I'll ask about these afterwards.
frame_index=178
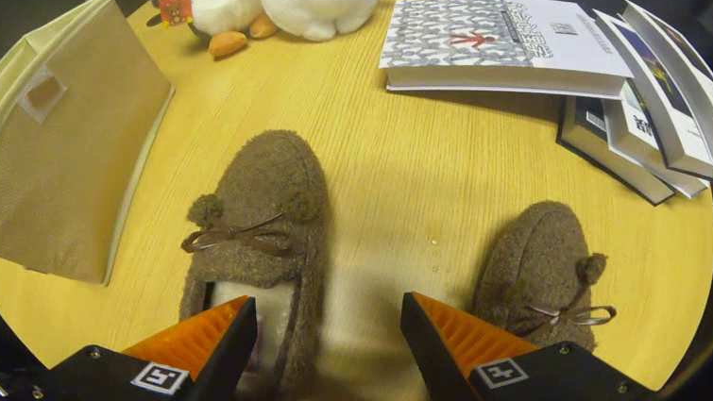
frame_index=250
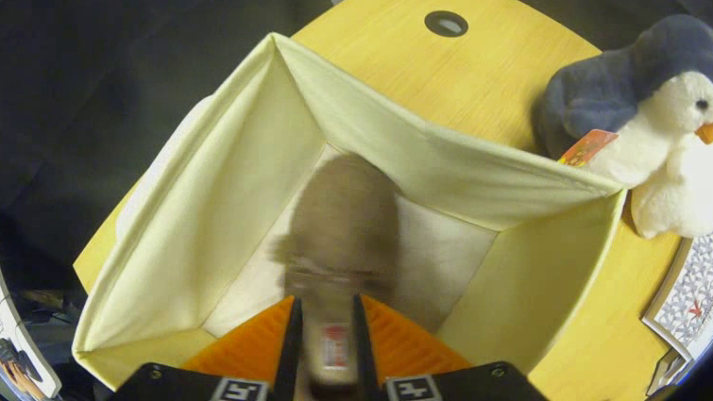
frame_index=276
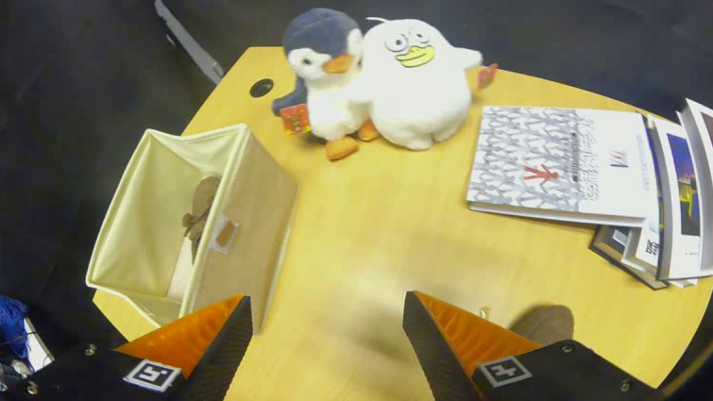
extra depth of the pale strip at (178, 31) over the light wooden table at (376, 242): 34 cm.
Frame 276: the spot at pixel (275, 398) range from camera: 34 cm.
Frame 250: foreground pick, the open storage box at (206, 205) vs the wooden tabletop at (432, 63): The open storage box.
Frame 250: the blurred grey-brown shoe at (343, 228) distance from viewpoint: 21 cm.
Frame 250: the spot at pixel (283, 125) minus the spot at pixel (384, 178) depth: -3 cm.
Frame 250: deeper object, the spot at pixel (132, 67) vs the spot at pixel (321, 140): The spot at pixel (132, 67).
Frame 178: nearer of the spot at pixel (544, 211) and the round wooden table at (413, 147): The spot at pixel (544, 211).
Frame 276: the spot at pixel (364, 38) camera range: 35 cm.
